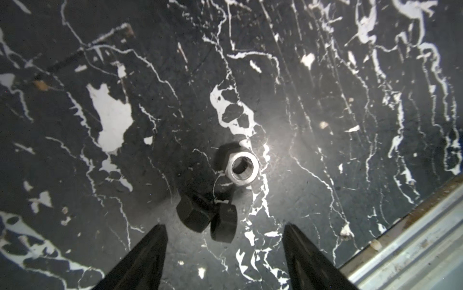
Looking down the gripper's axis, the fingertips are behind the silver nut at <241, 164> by 4.3 centimetres.
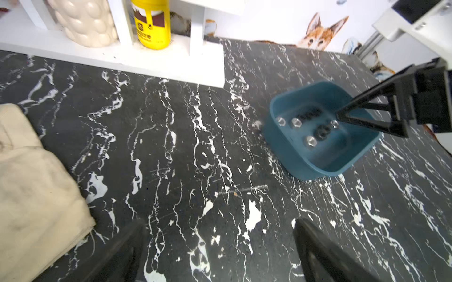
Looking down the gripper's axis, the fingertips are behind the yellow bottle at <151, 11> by 31.4 centimetres.
